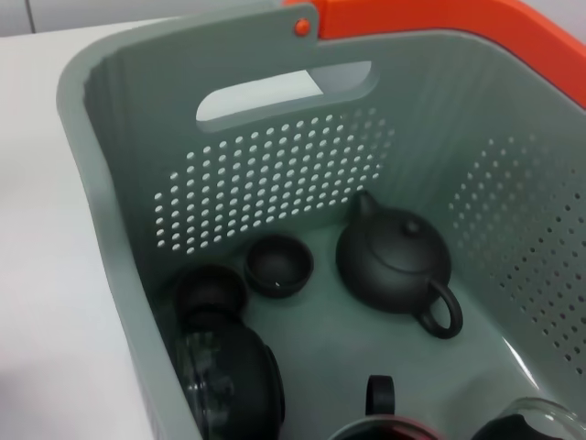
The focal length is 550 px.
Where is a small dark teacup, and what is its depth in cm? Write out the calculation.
Position in the image: (279, 266)
Endpoints: (249, 252), (307, 281)
Span in pixels = sqrt((307 - 249)^2 + (281 - 252)^2) = 65 px
Physical span ≈ 4.6 cm
Depth = focal length * physical span / span in pixels = 550 * 4.6 / 65 = 38.9 cm
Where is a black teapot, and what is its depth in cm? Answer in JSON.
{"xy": [394, 261], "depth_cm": 36.8}
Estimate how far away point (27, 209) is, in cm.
41.6
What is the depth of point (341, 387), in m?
0.355
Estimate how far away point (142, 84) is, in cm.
25.5
